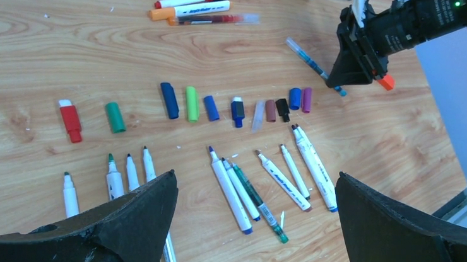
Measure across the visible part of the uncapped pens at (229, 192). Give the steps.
Real size ≈ 11.2 cm
Opposite edges: (208, 146), (248, 233)
Size in the image = sqrt((248 - 208)^2 + (233 - 146)^2) = 96 px
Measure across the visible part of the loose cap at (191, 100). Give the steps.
Real size ≈ 4.3 cm
Opposite edges: (191, 86), (193, 121)
Size in the image = sqrt((193 - 191)^2 + (121 - 86)^2) = 35 px
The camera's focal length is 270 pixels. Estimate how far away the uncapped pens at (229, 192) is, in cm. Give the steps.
Depth = focal length * real size / size in the image = 270 * 11.2 / 96 = 31.5 cm
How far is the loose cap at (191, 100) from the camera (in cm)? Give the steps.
Depth = focal length * real size / size in the image = 270 * 4.3 / 35 = 33.2 cm
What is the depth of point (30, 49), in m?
0.256
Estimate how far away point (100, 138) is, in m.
0.269
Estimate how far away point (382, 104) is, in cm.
54.2
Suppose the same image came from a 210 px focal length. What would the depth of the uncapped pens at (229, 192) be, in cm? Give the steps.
Depth = focal length * real size / size in the image = 210 * 11.2 / 96 = 24.5 cm
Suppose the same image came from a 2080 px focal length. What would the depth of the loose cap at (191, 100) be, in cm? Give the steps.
Depth = focal length * real size / size in the image = 2080 * 4.3 / 35 = 255.5 cm
